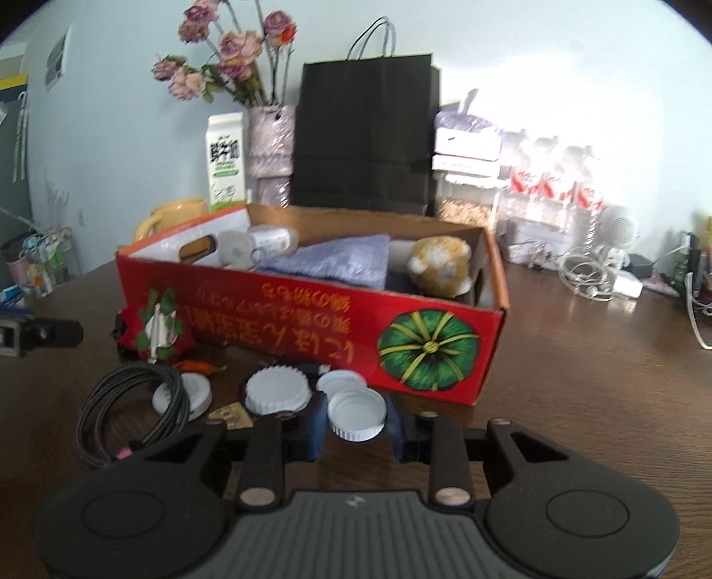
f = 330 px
Seen from the camera, the lavender cloth at pixel (347,261) lies at a depth of 26 cm.
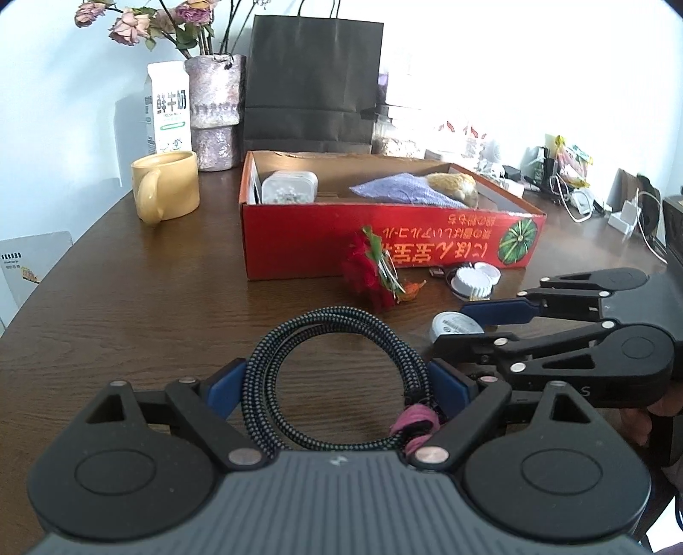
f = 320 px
Seen from the camera, the yellow plush at pixel (455,184) lies at a depth of 39 cm.
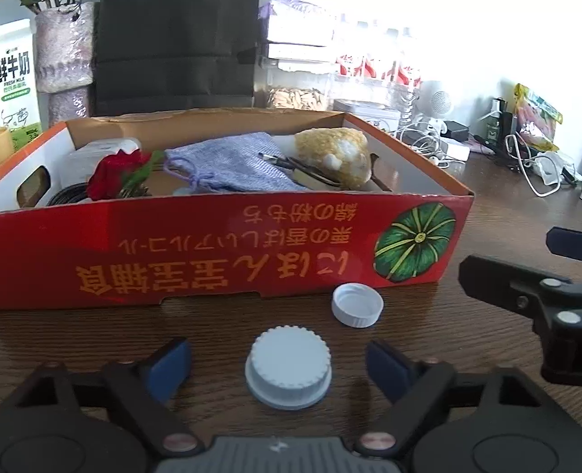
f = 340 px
Seen from the camera, the point at (211,392) lies at a depth of 14 cm.
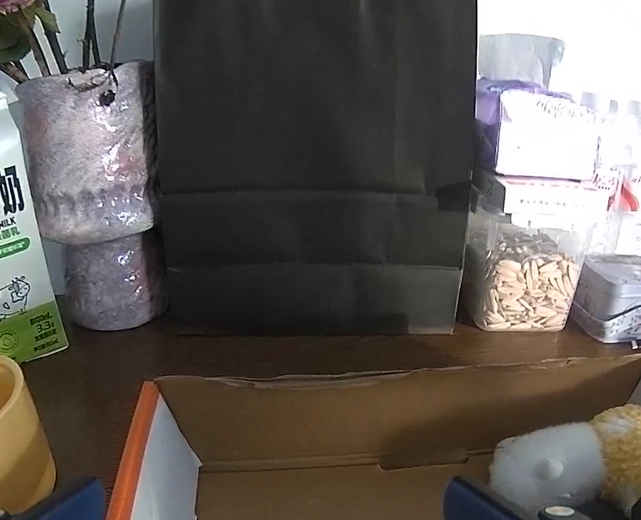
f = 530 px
Seen from the camera, the open cardboard box at pixel (421,401) lies at a depth of 30 cm.
